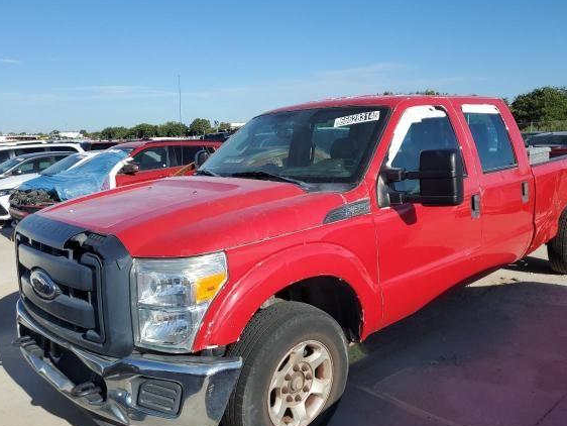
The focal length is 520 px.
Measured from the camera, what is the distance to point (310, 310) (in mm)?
2807

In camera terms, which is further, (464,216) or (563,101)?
(563,101)

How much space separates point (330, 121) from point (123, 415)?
7.67 feet

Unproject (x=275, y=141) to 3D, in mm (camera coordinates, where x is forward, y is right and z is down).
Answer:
(3921, -57, -540)

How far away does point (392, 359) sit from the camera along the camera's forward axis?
3.95 m

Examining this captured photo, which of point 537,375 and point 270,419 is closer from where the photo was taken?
point 270,419

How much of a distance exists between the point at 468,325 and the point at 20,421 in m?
3.55

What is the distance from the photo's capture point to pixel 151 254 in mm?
2391

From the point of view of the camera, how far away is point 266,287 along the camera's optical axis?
257cm

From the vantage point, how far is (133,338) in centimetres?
238

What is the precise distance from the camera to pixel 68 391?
261 cm

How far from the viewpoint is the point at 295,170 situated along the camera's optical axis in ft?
11.5

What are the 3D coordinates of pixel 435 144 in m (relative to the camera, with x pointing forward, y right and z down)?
(3.77, 1.12, -0.50)

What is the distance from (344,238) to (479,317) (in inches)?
94.7

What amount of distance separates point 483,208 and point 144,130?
61.9m

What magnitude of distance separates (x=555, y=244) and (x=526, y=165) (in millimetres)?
1460

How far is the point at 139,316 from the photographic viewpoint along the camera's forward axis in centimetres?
238

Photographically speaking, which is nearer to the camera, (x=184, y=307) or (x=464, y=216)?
(x=184, y=307)

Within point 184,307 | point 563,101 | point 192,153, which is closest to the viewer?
point 184,307

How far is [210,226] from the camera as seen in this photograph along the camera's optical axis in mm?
2554

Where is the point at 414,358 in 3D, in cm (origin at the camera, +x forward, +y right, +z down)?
(394, 100, 112)

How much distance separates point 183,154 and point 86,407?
8.80 meters

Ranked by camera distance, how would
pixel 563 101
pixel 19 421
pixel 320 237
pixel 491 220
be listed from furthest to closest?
pixel 563 101 → pixel 491 220 → pixel 19 421 → pixel 320 237
